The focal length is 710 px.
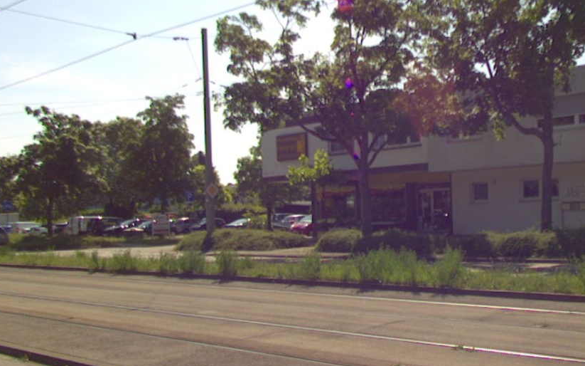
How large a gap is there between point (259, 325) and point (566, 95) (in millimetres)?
22612

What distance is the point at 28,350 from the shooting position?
28.9 feet

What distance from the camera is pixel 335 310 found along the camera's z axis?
37.3 feet

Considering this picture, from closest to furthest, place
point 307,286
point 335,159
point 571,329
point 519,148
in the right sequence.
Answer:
point 571,329 → point 307,286 → point 519,148 → point 335,159

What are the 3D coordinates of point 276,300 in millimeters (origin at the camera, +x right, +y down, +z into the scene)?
(-266, 2100, 13092)

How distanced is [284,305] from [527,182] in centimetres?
2270

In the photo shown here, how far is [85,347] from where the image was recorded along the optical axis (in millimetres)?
8855

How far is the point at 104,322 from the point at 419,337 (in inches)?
201

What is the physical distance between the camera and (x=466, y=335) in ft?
27.0

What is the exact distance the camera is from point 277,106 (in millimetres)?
28046

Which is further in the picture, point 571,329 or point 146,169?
point 146,169

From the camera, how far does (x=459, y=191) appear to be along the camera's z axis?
34523 millimetres

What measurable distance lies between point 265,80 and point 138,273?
41.4ft

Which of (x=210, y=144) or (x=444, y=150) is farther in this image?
(x=210, y=144)

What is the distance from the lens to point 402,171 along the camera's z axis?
114ft

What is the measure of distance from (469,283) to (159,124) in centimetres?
3901

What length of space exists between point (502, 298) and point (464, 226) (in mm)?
23360

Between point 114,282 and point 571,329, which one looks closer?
point 571,329

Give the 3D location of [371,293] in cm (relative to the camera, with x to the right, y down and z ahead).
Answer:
(150, 202, 1320)

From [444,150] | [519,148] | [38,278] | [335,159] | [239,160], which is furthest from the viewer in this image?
[239,160]

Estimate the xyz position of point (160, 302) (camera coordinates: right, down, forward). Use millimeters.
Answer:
(-2456, 2190, 13493)

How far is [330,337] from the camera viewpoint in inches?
338

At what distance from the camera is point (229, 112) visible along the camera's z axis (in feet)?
90.9
